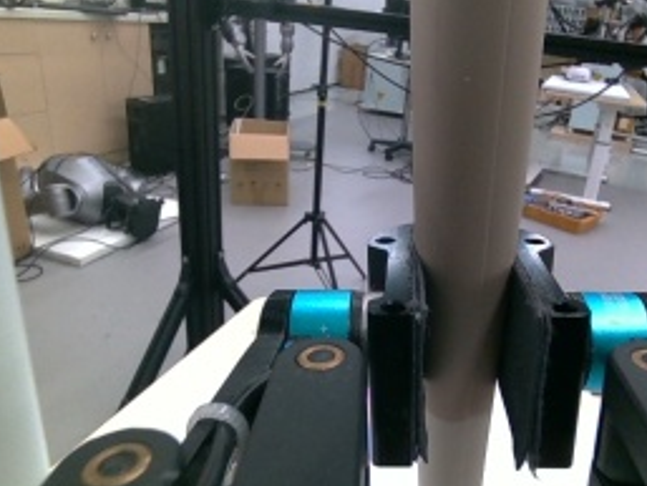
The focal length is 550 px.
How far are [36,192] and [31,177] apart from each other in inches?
5.42

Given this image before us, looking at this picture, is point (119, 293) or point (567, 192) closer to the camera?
point (119, 293)

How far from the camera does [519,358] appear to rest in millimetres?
83

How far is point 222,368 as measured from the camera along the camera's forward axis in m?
0.619

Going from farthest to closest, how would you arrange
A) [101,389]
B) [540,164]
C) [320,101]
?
[540,164], [320,101], [101,389]

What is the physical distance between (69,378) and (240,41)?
2596 millimetres

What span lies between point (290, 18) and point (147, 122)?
202.3cm

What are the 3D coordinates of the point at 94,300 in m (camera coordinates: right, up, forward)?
(-0.739, -0.190, 1.912)

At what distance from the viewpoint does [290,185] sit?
3135 mm

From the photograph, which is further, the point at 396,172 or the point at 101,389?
the point at 396,172

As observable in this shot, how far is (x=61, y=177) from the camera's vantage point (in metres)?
2.359

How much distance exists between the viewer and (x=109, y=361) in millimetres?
1610

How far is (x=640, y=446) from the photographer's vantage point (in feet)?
0.190

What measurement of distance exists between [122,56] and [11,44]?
0.603 metres

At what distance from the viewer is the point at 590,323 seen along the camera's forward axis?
73mm

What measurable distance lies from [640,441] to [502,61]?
50 millimetres

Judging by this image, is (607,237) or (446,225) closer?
(446,225)

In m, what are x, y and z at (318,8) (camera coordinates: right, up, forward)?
(-0.007, 0.485, 1.145)

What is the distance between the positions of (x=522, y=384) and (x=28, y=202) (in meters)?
2.548

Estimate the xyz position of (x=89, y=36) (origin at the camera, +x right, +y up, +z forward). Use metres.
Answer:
(-1.152, 1.032, 2.921)

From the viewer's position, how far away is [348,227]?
261.7cm

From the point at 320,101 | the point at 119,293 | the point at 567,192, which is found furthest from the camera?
the point at 567,192

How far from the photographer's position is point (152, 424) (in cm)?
53.5
